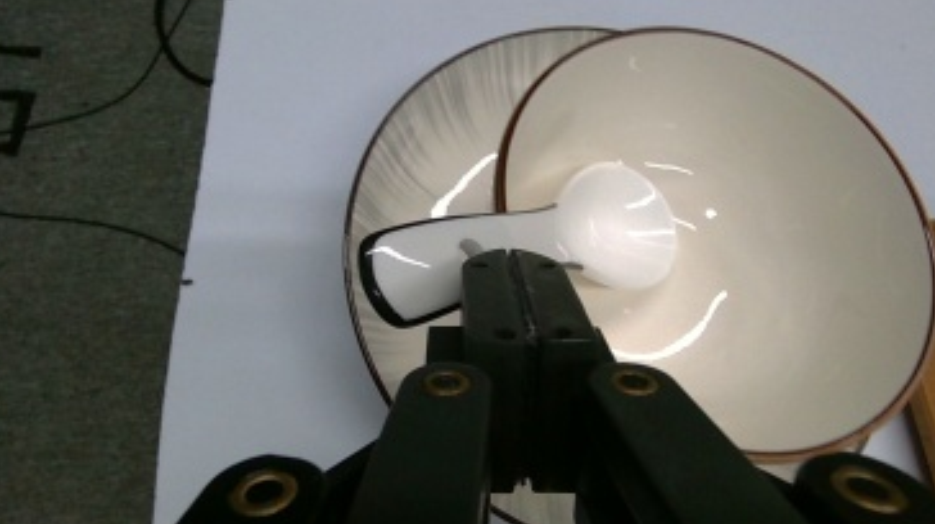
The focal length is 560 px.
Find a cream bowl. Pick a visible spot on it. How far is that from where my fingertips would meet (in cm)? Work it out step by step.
Where the fingertips would meet: at (495, 274), depth ≈ 10.8 cm
Cream bowl: at (784, 319), depth ≈ 17.1 cm
Forward = object depth - fingertip depth = 17.1 - 10.8 = 6.3 cm
Right of the fingertips ≈ 9.2 cm
Down from the fingertips ≈ 1.1 cm
Straight-line distance = √(forward² + right² + down²) = √(6.3² + 9.2² + 1.1²) = 11.2 cm
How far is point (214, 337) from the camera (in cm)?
18.3
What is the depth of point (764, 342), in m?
0.173
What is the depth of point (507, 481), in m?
0.086
